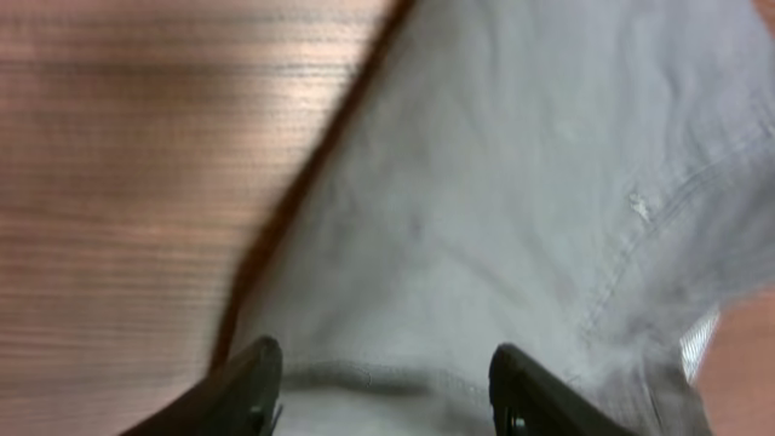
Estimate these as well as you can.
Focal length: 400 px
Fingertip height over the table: 0.090 m
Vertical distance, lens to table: 0.166 m
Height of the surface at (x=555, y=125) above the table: 0.000 m
